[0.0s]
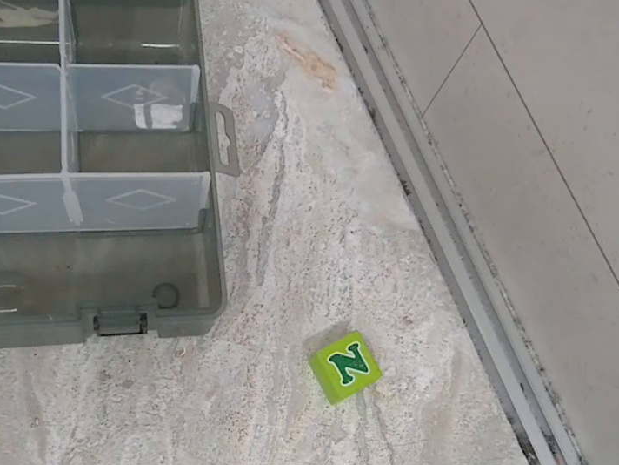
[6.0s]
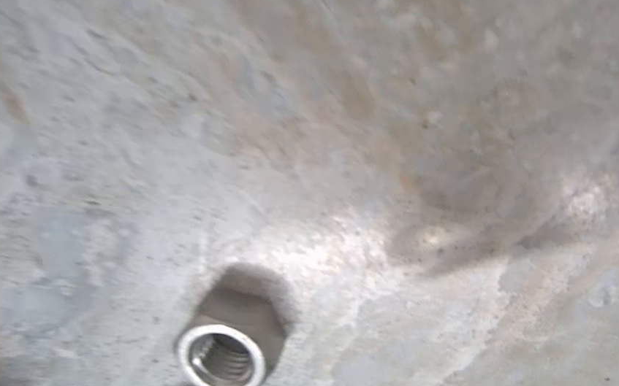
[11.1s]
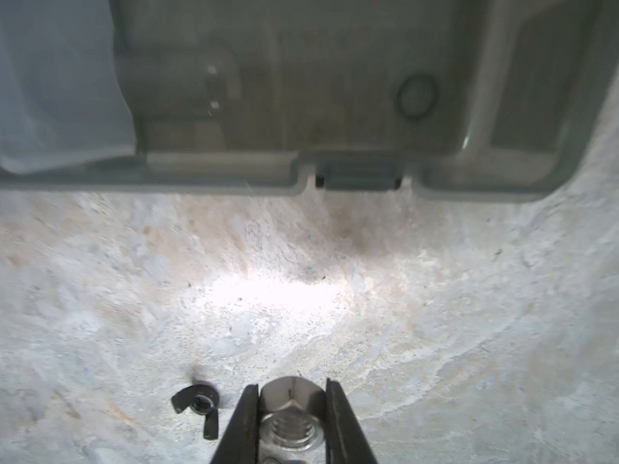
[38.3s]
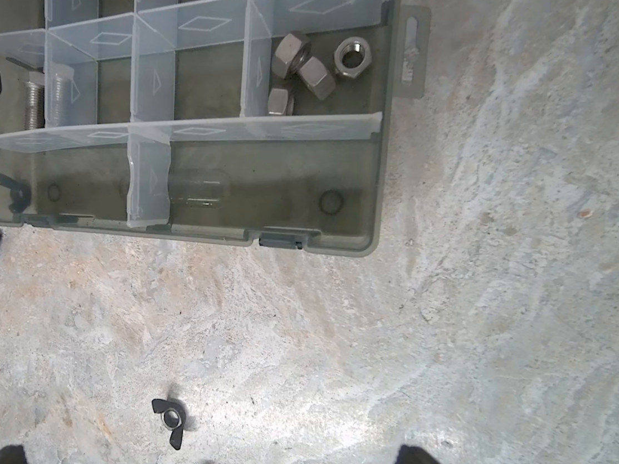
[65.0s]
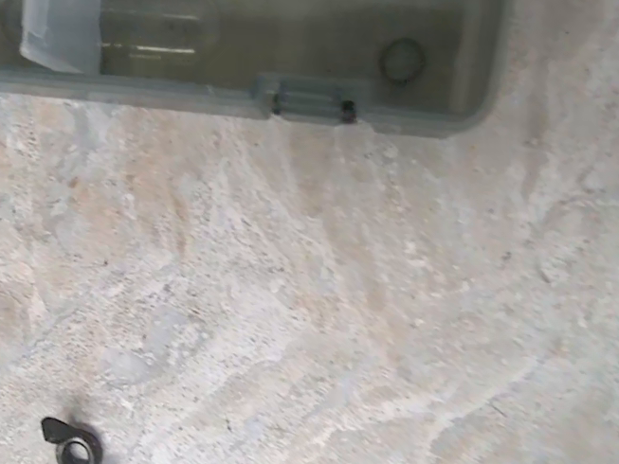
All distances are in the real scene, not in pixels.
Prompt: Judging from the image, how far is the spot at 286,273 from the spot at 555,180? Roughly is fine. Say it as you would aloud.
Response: Ten centimetres.

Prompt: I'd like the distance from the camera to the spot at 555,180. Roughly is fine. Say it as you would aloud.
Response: Twenty-five centimetres.

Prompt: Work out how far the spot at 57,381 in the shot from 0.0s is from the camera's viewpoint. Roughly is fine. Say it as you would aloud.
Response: Thirty centimetres.

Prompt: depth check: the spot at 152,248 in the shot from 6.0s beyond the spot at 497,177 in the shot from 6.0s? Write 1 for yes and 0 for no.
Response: 1

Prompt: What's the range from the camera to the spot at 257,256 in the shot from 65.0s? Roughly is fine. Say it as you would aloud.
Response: Twenty-six centimetres.

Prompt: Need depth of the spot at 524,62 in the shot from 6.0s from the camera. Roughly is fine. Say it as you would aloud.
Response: Ten centimetres.

